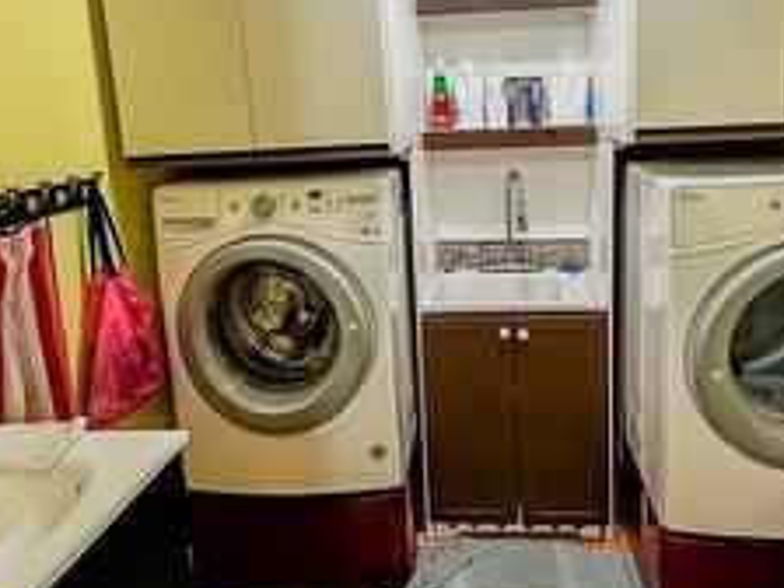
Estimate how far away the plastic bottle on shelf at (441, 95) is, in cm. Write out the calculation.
Edge pixels: (440, 62), (440, 128)
Real span ≈ 22.8 cm
Span in the image = 128 − 62 = 66 px
Focal length ≈ 730 px
Distance from the camera = focal length × real span ÷ span in the image = 730 × 22.8 ÷ 66 = 252.2 cm
